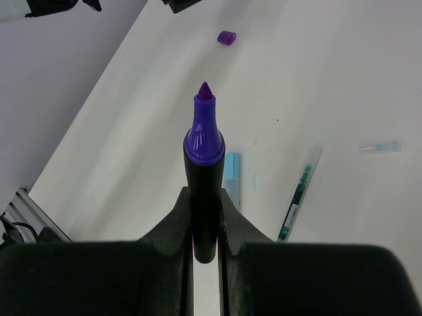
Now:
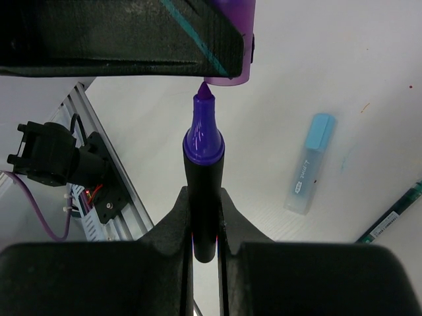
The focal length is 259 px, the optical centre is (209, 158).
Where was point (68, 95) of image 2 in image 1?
[10, 203]
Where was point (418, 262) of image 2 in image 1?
[319, 233]
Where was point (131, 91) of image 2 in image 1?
[75, 181]
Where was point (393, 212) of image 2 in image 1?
[293, 204]
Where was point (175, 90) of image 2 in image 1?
[115, 169]
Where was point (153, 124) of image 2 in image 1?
[102, 203]
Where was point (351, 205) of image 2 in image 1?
[268, 210]
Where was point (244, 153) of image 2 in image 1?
hidden
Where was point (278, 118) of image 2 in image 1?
hidden
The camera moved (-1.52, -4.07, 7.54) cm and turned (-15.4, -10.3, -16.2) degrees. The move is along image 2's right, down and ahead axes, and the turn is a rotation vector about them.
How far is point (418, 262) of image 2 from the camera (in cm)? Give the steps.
Same point in image 1: (319, 233)
Lens distortion: small
With the camera's turn undone = (319, 233) rotated by (15.4, 10.3, 16.2) degrees = (353, 200)
Parallax in x = 353 - 418 = -65 px
Pixels from centre = 353 - 209 = 144 px
Depth = (focal length × move right - pixels from centre × move ahead) / parallax = (259 × (-1.52) - 144 × 7.54) / (-65) = (-393.68 - 1085.76) / (-65) = -1479.44 / (-65) = 22.8 cm
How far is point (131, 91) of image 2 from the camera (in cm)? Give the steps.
Same point in image 1: (75, 181)
Lens distortion: small
With the camera's turn undone = (75, 181) rotated by (15.4, 10.3, 16.2) degrees = (135, 82)
Parallax in y = 82 - 91 = -9 px, too small to triangulate
Depth ≈ 52.8 cm
